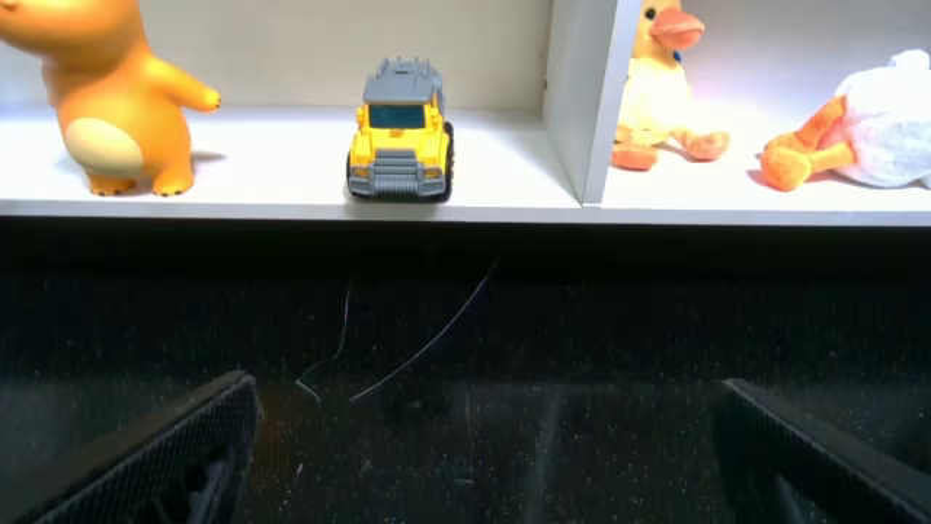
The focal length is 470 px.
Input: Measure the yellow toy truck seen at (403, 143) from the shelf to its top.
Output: 71 millimetres
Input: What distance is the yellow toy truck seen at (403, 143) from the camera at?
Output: 268 millimetres
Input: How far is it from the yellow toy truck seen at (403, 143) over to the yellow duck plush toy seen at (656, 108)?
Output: 208 millimetres
